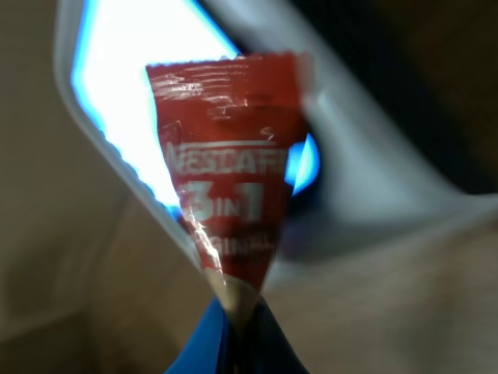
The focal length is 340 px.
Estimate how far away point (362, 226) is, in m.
0.143
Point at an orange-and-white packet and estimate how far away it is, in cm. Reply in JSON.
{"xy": [227, 100], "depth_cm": 7.6}
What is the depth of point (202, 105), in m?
0.076
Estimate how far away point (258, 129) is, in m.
0.074
